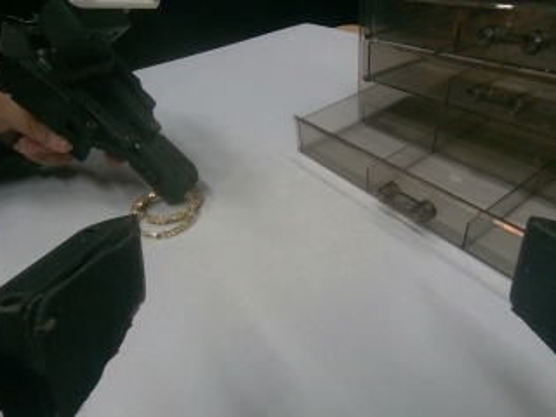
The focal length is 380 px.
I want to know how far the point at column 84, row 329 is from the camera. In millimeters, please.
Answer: 70 millimeters
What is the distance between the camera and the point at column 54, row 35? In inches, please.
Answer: 8.5 inches
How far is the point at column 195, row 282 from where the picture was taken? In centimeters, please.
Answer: 20.2 centimeters
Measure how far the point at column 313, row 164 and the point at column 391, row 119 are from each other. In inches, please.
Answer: 3.4 inches
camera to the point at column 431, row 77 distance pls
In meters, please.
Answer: 0.250 meters
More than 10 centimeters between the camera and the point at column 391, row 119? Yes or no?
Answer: Yes
